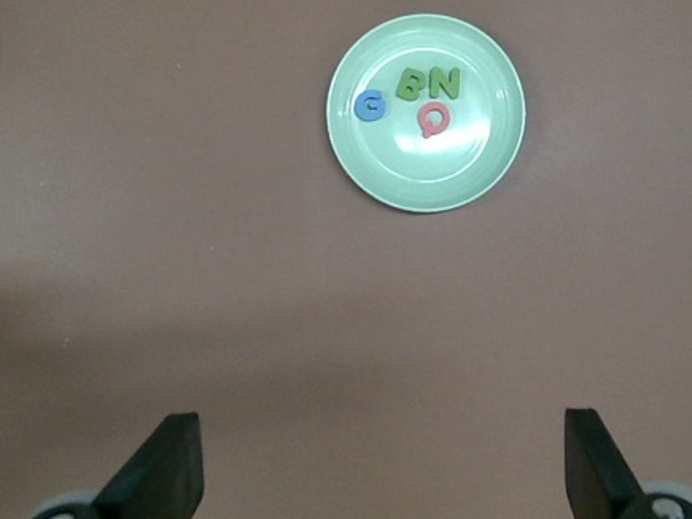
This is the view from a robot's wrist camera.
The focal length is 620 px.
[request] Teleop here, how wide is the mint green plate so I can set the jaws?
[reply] Roughly 19.9 cm.
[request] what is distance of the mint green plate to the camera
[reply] Approximately 63.3 cm.
